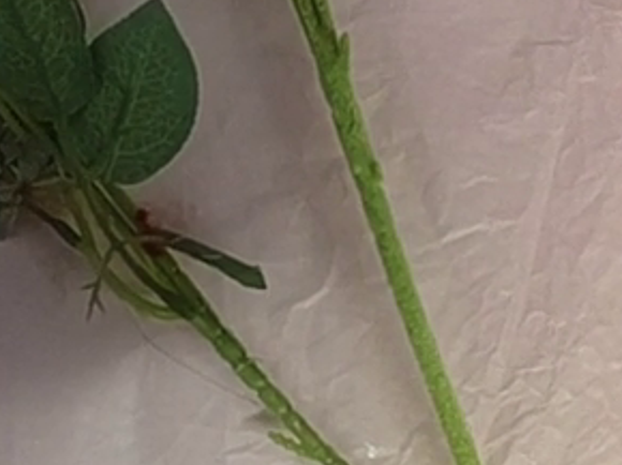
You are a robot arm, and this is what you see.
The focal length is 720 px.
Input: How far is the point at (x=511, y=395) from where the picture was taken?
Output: 215 mm
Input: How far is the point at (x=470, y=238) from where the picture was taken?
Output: 220 mm
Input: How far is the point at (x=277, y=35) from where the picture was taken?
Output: 220 mm
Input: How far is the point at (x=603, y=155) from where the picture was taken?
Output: 237 mm
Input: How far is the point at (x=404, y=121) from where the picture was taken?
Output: 222 mm
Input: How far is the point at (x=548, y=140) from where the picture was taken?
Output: 233 mm
